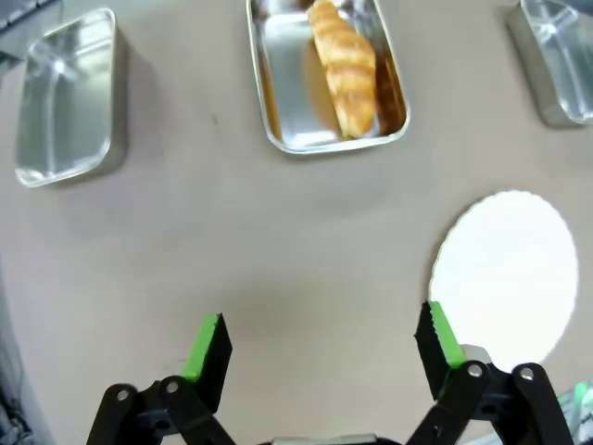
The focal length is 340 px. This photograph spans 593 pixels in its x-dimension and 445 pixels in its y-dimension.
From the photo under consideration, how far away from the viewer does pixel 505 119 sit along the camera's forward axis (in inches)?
13.15

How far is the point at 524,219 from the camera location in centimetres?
32.2

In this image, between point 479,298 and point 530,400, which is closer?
point 530,400

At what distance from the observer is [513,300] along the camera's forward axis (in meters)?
0.32

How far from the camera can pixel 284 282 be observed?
32.2 cm

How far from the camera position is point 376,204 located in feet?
1.07

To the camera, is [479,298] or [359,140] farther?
[479,298]

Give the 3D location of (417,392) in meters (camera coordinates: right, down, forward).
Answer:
(0.135, 0.184, 0.328)

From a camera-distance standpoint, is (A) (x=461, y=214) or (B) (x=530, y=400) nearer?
(B) (x=530, y=400)

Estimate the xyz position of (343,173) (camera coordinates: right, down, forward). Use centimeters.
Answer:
(4.6, -5.3, 32.6)

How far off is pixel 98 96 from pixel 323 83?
0.25 m

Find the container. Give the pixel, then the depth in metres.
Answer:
(287,111), 0.321 metres

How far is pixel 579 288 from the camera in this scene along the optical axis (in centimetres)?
33.6

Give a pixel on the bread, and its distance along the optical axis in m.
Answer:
(344,65), 0.264 m

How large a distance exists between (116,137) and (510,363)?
49.5 centimetres

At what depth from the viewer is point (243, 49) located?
0.32 m

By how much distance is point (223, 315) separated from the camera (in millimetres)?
319

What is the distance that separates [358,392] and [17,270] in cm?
42.8

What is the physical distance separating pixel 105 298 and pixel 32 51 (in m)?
0.30
